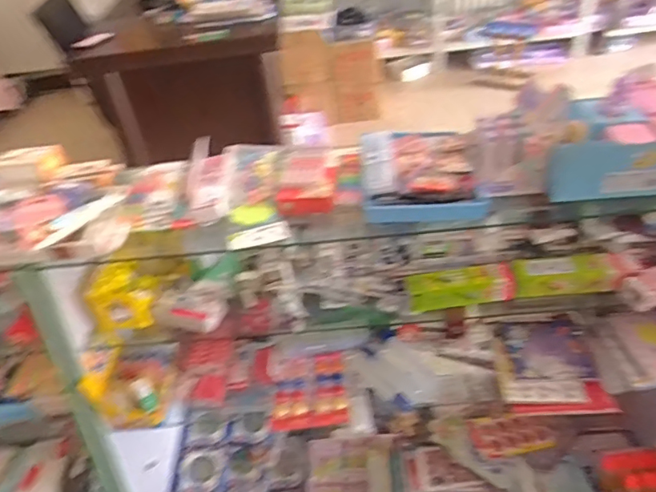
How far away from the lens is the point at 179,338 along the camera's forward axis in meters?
1.07

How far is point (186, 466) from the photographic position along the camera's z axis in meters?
1.35

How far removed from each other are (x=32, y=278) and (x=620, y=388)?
1.08 metres

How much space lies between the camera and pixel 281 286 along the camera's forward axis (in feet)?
3.07

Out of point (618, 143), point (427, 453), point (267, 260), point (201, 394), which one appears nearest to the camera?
point (618, 143)

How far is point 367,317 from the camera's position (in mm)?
1116

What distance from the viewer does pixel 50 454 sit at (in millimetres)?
1207

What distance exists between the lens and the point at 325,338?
112.7cm

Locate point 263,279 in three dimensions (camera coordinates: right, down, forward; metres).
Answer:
(-0.117, 0.061, 0.944)

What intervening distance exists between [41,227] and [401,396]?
0.69m

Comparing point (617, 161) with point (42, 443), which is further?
point (42, 443)

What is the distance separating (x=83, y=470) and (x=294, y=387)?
1.804 ft

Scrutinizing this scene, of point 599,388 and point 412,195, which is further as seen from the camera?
point 599,388

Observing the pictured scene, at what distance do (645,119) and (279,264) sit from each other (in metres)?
0.65

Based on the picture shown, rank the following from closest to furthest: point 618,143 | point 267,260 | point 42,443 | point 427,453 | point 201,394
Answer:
point 618,143, point 267,260, point 201,394, point 42,443, point 427,453

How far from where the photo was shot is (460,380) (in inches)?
58.27

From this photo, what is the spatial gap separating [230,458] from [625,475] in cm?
96.4

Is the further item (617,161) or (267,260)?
(267,260)

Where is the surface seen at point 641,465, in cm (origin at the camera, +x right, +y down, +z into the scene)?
(72.6, 50.9, 119.5)

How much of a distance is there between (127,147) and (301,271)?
1994mm

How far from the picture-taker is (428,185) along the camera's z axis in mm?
830

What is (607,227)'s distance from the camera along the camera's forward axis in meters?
0.90

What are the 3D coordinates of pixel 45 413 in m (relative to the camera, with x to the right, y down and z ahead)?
(-0.587, 0.349, 1.082)
